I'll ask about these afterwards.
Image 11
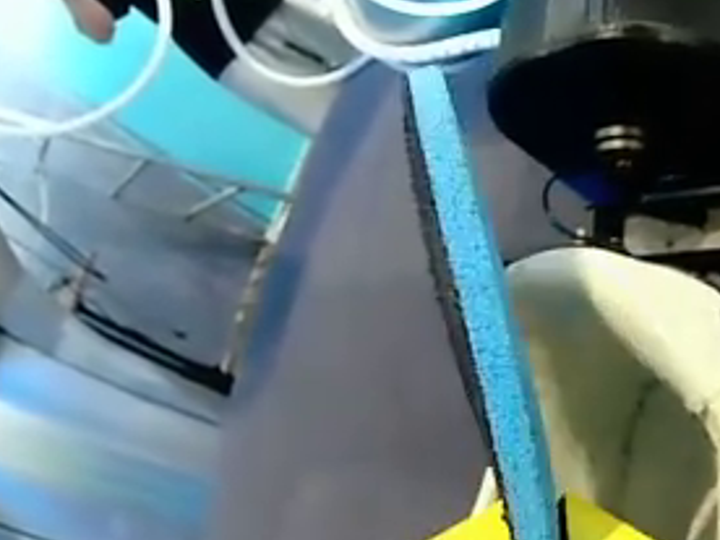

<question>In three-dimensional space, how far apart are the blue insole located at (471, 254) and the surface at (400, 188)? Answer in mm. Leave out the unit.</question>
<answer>301</answer>
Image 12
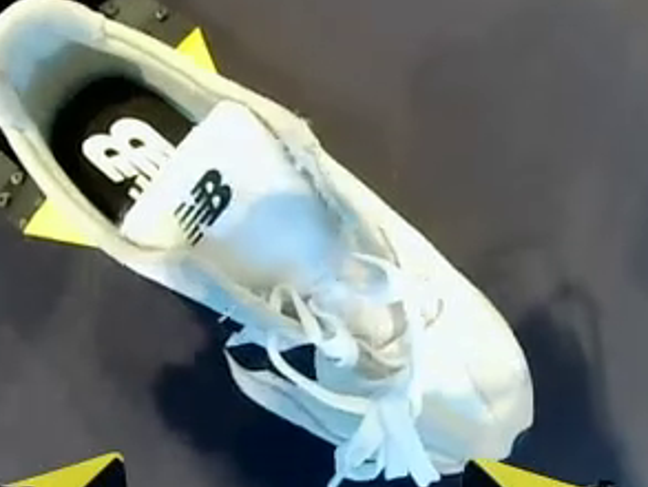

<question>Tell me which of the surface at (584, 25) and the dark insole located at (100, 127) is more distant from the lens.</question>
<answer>surface at (584, 25)</answer>
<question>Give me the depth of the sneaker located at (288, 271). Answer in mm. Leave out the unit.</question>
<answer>153</answer>
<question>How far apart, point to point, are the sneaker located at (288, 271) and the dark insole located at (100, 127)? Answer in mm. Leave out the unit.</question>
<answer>115</answer>
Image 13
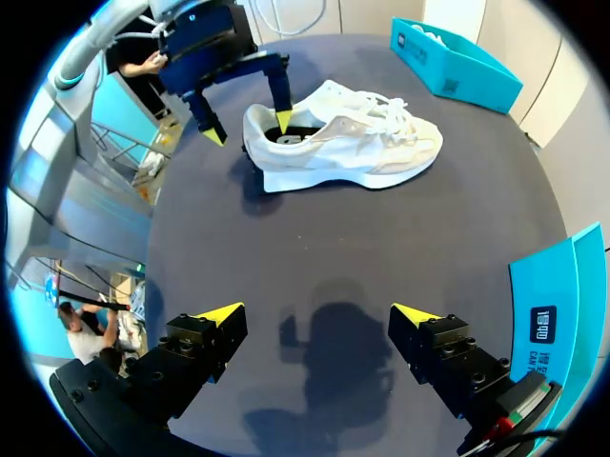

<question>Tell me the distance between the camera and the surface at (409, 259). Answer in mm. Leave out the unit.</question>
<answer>240</answer>
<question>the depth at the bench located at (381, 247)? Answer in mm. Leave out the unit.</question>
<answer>249</answer>
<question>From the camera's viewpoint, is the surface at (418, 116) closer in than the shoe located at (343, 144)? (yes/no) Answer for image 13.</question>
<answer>No.</answer>
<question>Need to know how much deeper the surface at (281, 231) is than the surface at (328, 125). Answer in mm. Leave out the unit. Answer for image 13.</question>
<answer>84</answer>
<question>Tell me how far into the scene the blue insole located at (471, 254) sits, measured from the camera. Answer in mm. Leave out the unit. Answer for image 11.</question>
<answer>89</answer>
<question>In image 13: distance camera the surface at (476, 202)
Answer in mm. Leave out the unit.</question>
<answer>253</answer>
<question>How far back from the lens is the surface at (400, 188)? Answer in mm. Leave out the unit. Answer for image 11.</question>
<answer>385</answer>
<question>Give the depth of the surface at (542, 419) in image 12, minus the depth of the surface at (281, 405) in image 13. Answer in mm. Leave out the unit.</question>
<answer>67</answer>
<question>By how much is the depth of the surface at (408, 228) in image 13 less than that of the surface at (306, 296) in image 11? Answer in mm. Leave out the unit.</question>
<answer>164</answer>
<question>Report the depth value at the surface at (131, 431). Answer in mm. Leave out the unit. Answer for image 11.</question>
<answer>670</answer>
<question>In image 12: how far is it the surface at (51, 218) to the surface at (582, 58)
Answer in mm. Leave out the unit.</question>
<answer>342</answer>
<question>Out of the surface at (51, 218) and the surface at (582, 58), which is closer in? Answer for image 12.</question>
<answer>surface at (51, 218)</answer>
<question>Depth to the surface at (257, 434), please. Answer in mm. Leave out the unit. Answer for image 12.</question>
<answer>234</answer>
